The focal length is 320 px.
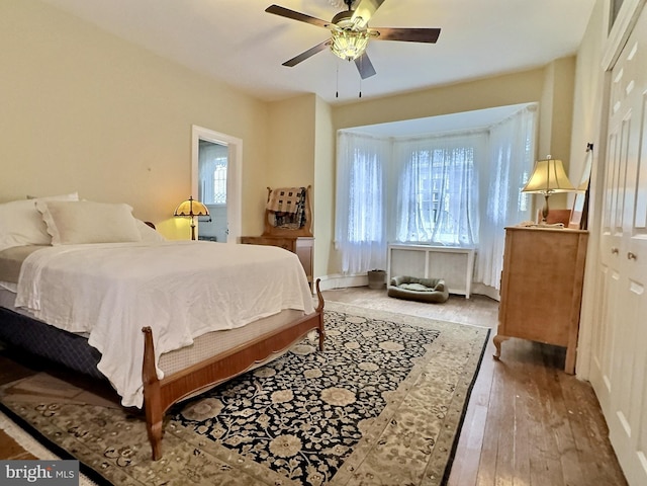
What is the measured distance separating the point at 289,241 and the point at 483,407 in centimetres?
303

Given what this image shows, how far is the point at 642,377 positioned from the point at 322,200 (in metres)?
4.02

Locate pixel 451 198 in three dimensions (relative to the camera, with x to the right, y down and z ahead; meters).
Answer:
(1.98, -0.68, 4.91)

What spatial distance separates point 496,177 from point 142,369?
4510 millimetres

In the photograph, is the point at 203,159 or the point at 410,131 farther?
the point at 203,159

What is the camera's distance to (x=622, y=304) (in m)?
1.50

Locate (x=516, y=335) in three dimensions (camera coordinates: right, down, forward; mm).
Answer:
(1467, 704, 2410)

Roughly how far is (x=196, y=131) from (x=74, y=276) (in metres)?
2.93

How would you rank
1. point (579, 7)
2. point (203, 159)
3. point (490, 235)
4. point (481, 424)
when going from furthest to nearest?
point (203, 159), point (490, 235), point (579, 7), point (481, 424)

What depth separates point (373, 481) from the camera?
123 cm

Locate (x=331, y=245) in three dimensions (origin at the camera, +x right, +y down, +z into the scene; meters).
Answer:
(0.12, 0.04, 5.09)

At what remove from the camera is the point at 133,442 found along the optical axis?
1.41 m

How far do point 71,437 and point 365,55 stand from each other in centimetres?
317

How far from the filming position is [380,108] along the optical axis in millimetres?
4637

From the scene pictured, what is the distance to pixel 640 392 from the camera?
1.19 meters

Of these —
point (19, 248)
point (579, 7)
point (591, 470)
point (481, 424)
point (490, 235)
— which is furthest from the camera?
point (490, 235)

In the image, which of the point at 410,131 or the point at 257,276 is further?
the point at 410,131

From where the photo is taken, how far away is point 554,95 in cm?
345

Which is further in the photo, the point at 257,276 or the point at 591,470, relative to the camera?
the point at 257,276

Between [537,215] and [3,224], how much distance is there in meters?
4.85

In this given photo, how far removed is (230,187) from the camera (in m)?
4.61

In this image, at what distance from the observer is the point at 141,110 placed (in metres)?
3.43

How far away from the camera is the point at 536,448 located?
146cm
